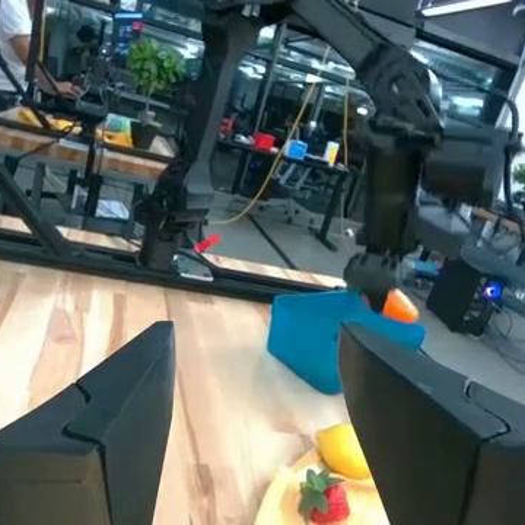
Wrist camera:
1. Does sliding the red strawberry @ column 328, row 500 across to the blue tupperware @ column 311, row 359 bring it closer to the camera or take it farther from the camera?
Farther.
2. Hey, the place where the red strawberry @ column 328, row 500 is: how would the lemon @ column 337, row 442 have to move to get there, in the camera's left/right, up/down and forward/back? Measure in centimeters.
2.4 cm left, 1.4 cm down, 7.3 cm back.
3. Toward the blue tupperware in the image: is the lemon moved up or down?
Up.
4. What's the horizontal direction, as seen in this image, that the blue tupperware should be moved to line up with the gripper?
Left.
